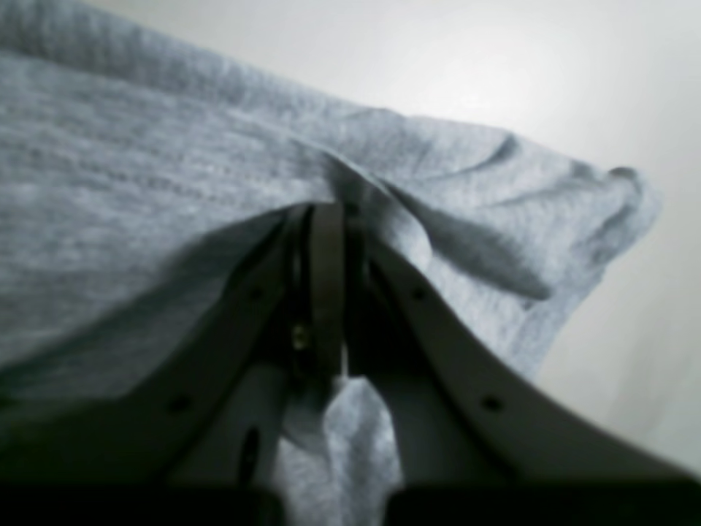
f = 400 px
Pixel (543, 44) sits 5.6 inches from the camera.
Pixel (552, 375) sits 7.5 inches from the camera.
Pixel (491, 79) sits 5.4 inches from the camera.
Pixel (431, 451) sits 2.8 inches from the camera.
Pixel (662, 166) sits 7.4 inches from the camera.
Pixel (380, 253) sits 4.0 inches from the camera.
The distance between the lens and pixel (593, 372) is 8.0 inches.
